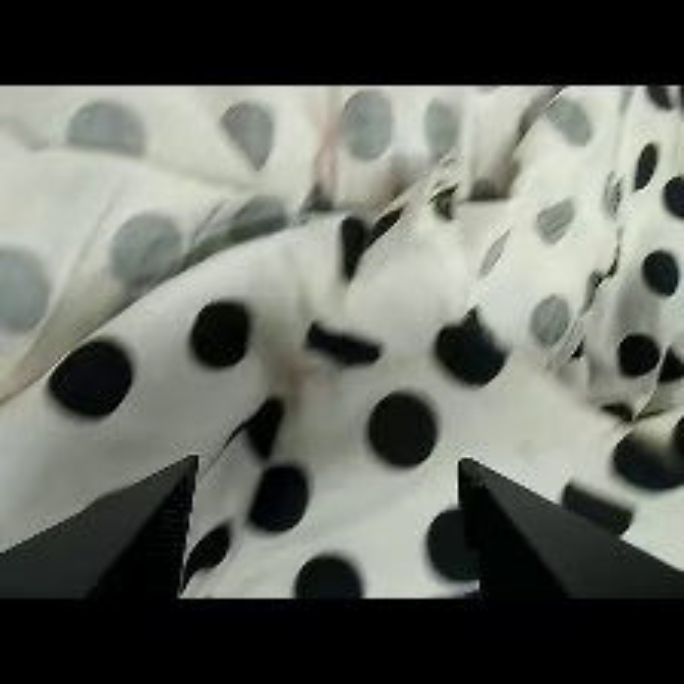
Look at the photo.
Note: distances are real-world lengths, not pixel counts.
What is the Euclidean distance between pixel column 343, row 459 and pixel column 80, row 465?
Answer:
3.8 inches.
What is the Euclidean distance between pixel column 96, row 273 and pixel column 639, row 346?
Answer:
11.9 inches.
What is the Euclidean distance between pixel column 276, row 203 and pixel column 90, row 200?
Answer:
3.2 inches.
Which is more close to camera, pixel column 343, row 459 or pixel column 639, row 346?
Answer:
Pixel column 343, row 459.
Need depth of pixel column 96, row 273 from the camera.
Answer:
10.2 inches.
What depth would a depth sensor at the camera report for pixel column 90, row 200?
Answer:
9.9 inches.
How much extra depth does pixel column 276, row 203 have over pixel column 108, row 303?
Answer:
1.6 inches.
